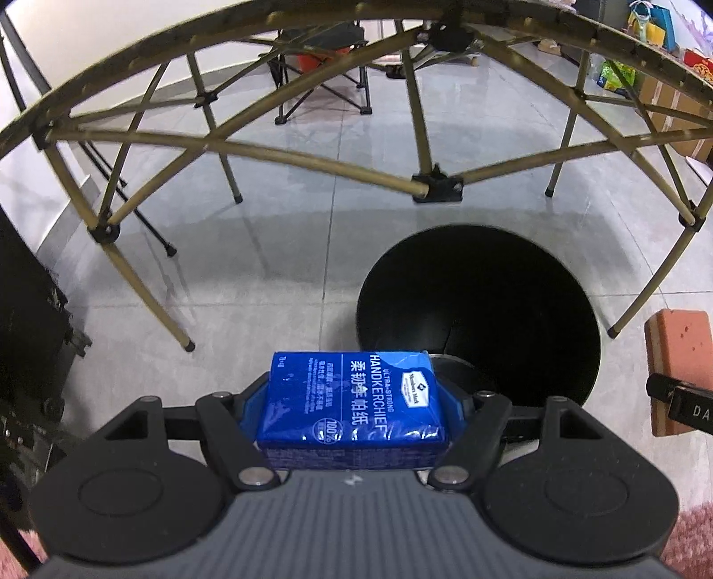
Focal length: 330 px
Q: How far is pixel (419, 28) from where the picture was taken in centimeters?
A: 17.3 cm from the camera.
Q: Is pixel (527, 198) nearer than 30 cm to the camera or not?
A: No
Q: I'd like the distance from the camera to pixel (270, 21). Report lengths in centimeters.
A: The depth is 16.0 cm.
Q: What's the range from the camera to pixel (301, 24) in centimeters?
A: Roughly 16.5 cm from the viewpoint.
Q: Is pixel (559, 548) nearer to the camera than pixel (235, 278), or the other way round?
A: Pixel (559, 548) is nearer the lens.
Q: Give the depth of pixel (480, 153) relative to the camera. Report lengths in centimeters.
A: That's 86.0 cm.
Q: Distance between pixel (270, 21) and pixel (235, 278) please
Report lengths in centimeters.
A: I get 54.5 cm.
